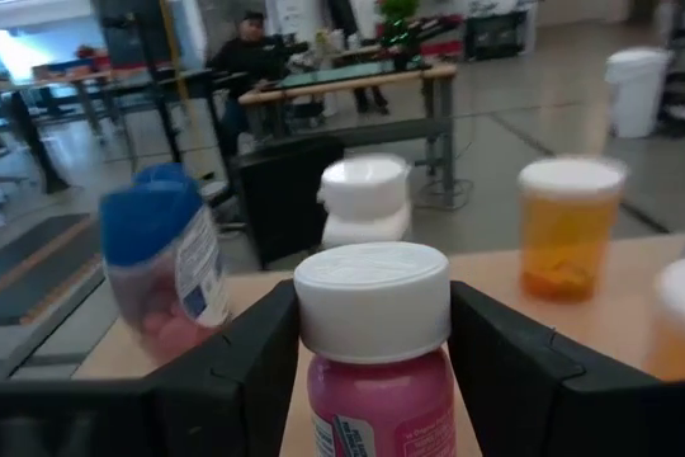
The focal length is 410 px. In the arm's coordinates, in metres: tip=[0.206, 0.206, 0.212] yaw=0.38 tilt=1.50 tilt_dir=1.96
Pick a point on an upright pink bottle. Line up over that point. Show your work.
Upright pink bottle: pixel (374, 370)
Spot straight below the gripper: (374, 303)
Error right in the picture ≈ -0.002 m
Error up in the picture ≈ -0.025 m
Picture right, in the arm's axes = (cos(yaw), sin(yaw)) = (cos(0.38), sin(0.38)) = (0.929, 0.371)
Picture up, in the arm's axes = (-sin(yaw), cos(yaw)) = (-0.371, 0.929)
Move = error right · picture right + error up · picture up = -0.002 · (0.929, 0.371) + (-0.025) · (-0.371, 0.929) = (0.007, -0.024) m
Target = tip + move = (0.206, 0.206) + (0.007, -0.024) = (0.213, 0.182) m
Length of the move = √(0.007² + (-0.024)²) = 0.025 m
Lined up to begin with (within 0.02 m)? 0.025 ≥ 0.02, so no
